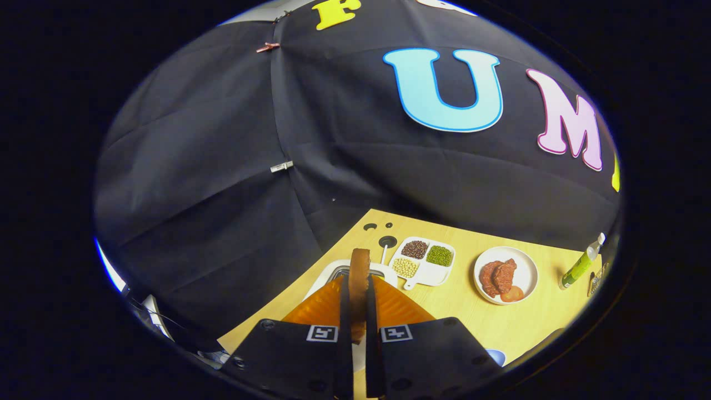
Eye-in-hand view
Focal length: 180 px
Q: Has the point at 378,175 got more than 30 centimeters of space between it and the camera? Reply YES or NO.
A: YES
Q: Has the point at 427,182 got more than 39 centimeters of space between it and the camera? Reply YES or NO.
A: YES
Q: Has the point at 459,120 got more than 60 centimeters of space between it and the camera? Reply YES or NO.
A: NO
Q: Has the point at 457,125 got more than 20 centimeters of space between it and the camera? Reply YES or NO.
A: YES
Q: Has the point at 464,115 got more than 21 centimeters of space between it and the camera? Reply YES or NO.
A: YES
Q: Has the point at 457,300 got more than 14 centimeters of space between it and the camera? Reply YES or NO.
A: YES
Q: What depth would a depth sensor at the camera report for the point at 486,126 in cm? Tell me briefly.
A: Roughly 34.8 centimeters from the viewpoint.
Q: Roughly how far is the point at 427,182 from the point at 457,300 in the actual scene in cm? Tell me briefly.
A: Best guess: 41.5 centimeters.
